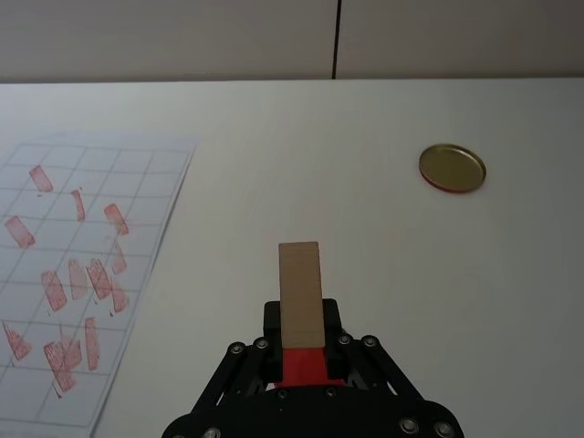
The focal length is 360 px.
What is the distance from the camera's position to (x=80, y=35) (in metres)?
0.394

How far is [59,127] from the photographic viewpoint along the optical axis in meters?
0.389

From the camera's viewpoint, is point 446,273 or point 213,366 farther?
point 446,273

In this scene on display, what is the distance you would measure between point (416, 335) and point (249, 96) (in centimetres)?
30.4

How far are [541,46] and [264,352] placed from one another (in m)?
0.448

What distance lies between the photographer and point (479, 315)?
266mm

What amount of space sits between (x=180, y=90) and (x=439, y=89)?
0.981ft

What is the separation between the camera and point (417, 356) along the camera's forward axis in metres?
0.250

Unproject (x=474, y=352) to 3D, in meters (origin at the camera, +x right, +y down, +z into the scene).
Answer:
(0.131, 0.094, 0.251)

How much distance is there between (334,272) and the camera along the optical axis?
29.1 cm

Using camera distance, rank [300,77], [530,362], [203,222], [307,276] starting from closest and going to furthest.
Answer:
1. [307,276]
2. [530,362]
3. [203,222]
4. [300,77]

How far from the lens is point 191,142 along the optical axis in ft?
1.224

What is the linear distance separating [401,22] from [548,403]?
1.177ft

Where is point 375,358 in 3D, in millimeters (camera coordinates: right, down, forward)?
(34, 54, 140)

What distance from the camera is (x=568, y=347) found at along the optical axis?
0.827 feet

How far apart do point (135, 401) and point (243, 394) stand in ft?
0.531

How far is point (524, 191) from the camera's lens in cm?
33.1

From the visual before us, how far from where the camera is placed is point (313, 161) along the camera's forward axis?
0.356 metres

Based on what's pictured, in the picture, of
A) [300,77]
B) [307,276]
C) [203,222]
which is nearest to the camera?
[307,276]

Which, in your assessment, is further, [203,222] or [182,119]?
[182,119]

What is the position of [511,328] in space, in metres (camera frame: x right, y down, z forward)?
(0.163, 0.080, 0.260)

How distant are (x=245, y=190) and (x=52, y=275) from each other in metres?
0.180

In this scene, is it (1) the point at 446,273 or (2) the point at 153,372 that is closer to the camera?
(2) the point at 153,372
